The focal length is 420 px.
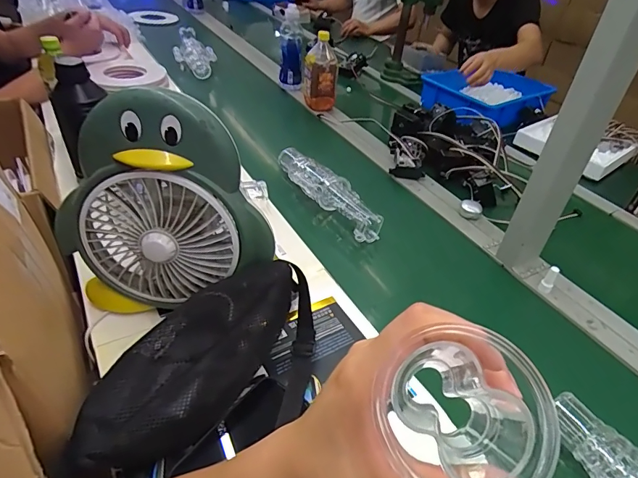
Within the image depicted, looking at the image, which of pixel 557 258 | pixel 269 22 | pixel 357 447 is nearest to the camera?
pixel 357 447

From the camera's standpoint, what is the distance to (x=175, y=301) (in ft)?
1.86

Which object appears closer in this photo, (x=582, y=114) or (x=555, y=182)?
(x=582, y=114)

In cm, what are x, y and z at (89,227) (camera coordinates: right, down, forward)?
(-27.1, -1.4, 51.8)

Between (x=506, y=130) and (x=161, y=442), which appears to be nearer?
(x=161, y=442)

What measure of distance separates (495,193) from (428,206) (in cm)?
14.7

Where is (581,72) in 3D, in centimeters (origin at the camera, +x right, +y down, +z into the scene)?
(35.1, -22.4, 53.3)

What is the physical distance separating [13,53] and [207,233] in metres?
1.29

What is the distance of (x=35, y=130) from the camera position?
3.117 ft

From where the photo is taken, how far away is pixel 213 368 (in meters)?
0.46

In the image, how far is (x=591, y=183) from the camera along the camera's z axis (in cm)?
101.8

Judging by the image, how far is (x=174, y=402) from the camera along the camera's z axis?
0.43 meters

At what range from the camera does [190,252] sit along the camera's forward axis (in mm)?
524

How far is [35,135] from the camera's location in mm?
944

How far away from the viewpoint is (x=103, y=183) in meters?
0.48

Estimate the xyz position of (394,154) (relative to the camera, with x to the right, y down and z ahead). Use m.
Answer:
(0.180, -0.199, 0.970)

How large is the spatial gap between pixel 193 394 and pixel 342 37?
5.640ft

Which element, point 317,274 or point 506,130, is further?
point 506,130

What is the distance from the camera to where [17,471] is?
1.059 feet

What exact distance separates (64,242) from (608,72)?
2.397 ft

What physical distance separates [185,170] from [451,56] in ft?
5.23

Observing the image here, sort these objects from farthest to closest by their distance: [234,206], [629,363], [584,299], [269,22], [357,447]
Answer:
[269,22] > [584,299] > [629,363] > [234,206] > [357,447]

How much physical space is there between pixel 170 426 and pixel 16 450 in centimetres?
12.6
